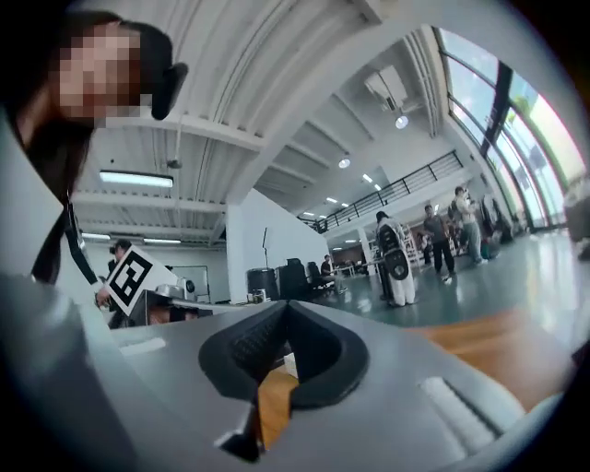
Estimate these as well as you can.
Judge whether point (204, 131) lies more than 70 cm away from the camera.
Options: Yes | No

Yes

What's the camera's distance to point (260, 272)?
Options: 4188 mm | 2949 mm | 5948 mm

2949 mm

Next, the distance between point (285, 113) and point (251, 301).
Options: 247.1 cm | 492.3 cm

247.1 cm

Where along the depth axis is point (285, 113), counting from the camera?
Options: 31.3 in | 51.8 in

51.8 in

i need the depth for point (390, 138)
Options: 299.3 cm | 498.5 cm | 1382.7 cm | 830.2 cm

498.5 cm

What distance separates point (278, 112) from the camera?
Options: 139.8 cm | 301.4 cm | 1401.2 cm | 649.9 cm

139.8 cm

